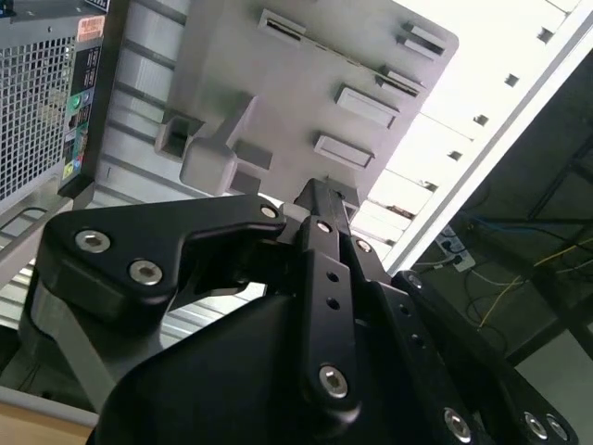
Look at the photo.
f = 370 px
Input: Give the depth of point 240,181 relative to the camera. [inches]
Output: approximately 14.1 in
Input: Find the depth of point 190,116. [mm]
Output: approximately 347 mm
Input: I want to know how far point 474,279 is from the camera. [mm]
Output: approximately 1469 mm
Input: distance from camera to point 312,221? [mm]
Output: approximately 125 mm
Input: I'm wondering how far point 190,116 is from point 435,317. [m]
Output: approximately 0.305 m
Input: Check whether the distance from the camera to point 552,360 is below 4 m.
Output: yes
